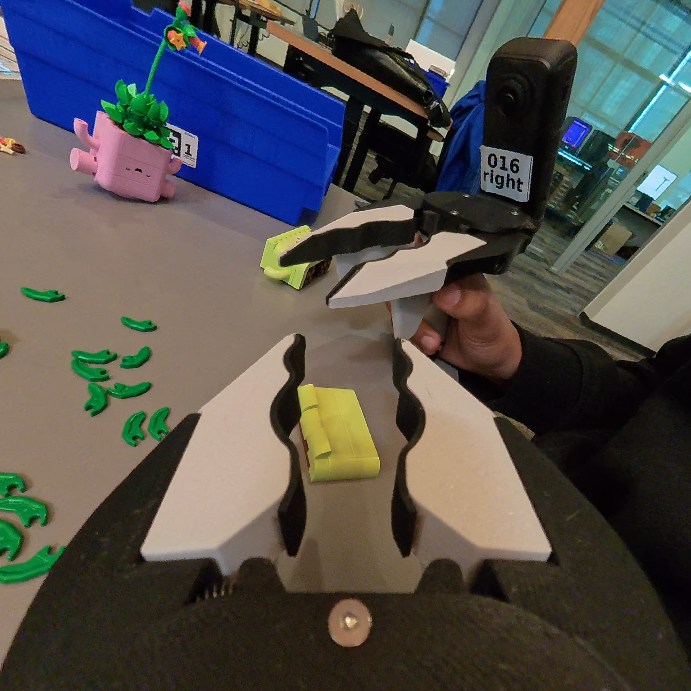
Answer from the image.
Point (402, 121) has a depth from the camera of 526.2 centimetres.
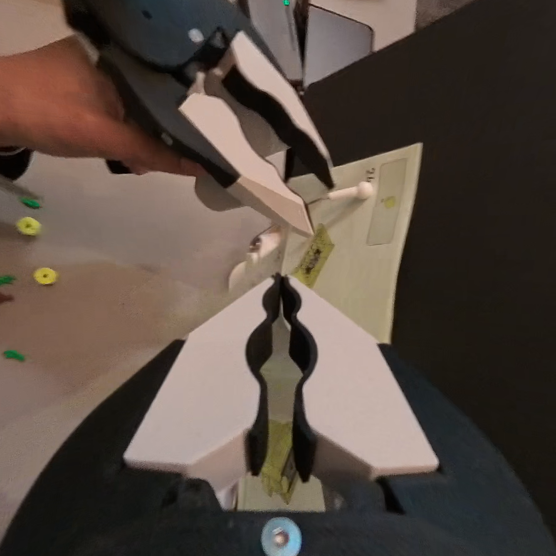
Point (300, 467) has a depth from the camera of 7.7 centimetres.
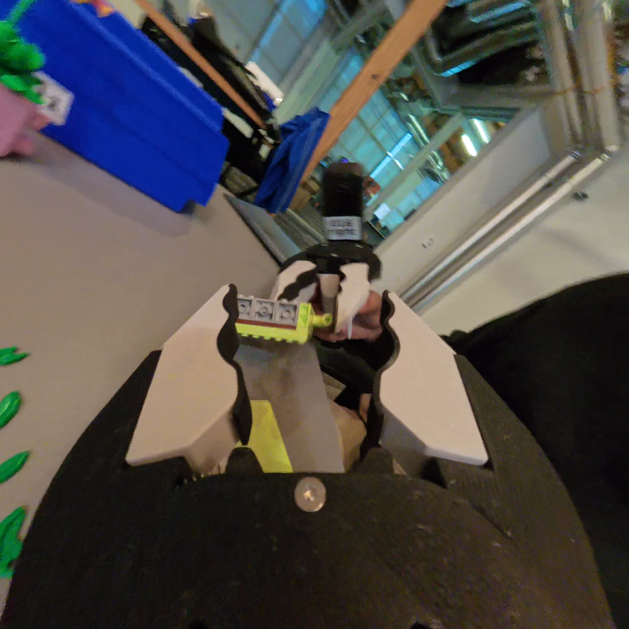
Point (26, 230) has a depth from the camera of 16.8 centimetres.
